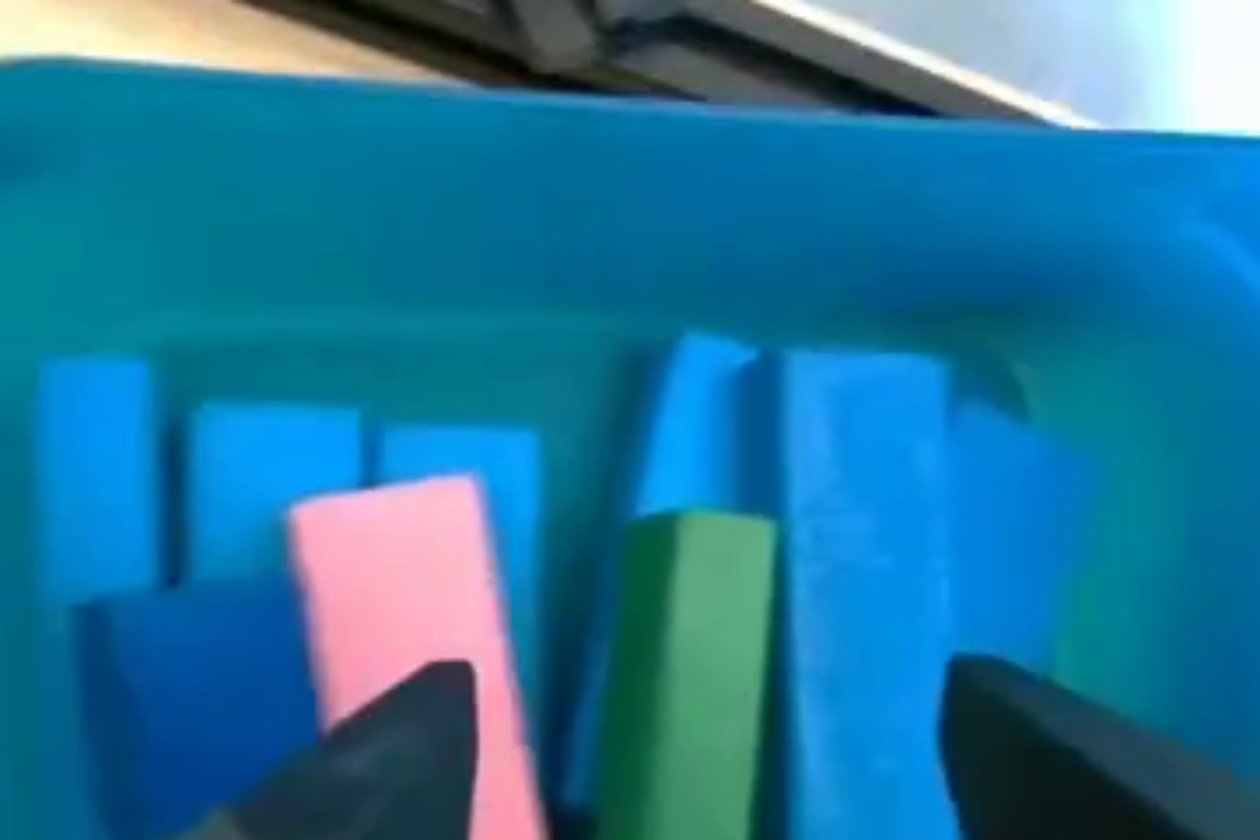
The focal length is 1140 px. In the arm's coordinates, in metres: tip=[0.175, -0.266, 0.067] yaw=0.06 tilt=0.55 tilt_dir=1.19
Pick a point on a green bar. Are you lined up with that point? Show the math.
Green bar: at (684, 796)
Spot straight below the gripper: (565, 715)
Gap right in the picture ≈ 0.010 m
Gap up in the picture ≈ -0.010 m
Picture right, in the arm's axes = (cos(yaw), sin(yaw)) = (cos(0.06), sin(0.06)) = (0.998, 0.060)
Picture up, in the arm's axes = (-sin(yaw), cos(yaw)) = (-0.060, 0.998)
Move = gap right × picture right + gap up × picture up = 0.010 × (0.998, 0.060) + (-0.010) × (-0.060, 0.998) = (0.011, -0.009) m
Goal = tip + move = (0.175, -0.266) + (0.011, -0.009) = (0.186, -0.275) m
Length of the move = √(0.011² + (-0.009)²) = 0.014 m
Lined up (within 0.02 m)? 0.014 < 0.02, so yes
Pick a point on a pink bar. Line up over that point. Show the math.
Pink bar: at (400, 593)
Spot straight below the gripper: (565, 715)
Gap right in the picture ≈ -0.025 m
Gap up in the picture ≈ 0.017 m
Picture right, in the arm's axes = (cos(yaw), sin(yaw)) = (cos(0.06), sin(0.06)) = (0.998, 0.060)
Picture up, in the arm's axes = (-sin(yaw), cos(yaw)) = (-0.060, 0.998)
Move = gap right × picture right + gap up × picture up = -0.025 × (0.998, 0.060) + 0.017 × (-0.060, 0.998) = (-0.026, 0.015) m
Goal = tip + move = (0.175, -0.266) + (-0.026, 0.015) = (0.149, -0.251) m
Length of the move = √((-0.026)² + 0.015²) = 0.030 m
Lined up before moving (within 0.02 m)? 0.030 ≥ 0.02, so no
